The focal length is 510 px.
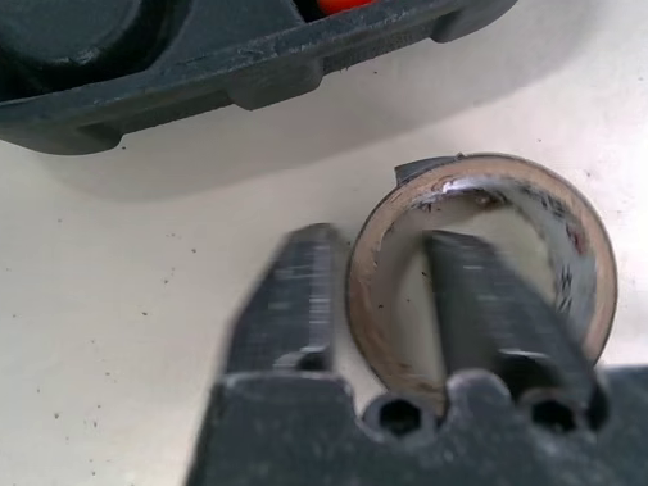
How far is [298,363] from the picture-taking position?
0.065 m

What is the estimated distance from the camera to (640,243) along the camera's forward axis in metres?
0.104

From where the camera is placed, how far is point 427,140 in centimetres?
11.0

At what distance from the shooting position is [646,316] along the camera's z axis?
4.00 inches

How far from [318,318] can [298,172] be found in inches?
1.89

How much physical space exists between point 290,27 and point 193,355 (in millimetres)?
69

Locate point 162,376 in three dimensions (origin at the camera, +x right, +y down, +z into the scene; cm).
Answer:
(-3.4, 2.8, 10.8)

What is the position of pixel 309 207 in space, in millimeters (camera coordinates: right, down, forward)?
(-3, -8, 110)

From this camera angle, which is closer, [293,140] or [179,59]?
[179,59]

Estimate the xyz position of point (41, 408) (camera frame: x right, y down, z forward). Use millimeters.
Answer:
(-59, 35, 109)

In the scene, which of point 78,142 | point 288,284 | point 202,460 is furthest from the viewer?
point 78,142

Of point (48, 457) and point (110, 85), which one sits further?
point (48, 457)

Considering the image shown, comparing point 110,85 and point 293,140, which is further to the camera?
point 293,140

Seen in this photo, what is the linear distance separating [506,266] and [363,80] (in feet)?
0.176

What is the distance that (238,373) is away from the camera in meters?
0.061

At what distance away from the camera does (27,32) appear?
10.2 cm

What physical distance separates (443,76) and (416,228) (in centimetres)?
3.6

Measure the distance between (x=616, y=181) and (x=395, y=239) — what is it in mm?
51

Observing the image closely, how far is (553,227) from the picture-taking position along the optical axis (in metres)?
0.100

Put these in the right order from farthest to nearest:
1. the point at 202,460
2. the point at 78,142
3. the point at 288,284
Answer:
1. the point at 78,142
2. the point at 288,284
3. the point at 202,460

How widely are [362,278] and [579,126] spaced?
2.45 inches

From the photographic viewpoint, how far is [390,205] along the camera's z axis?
0.309 ft

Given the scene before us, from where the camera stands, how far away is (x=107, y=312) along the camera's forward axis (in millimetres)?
111
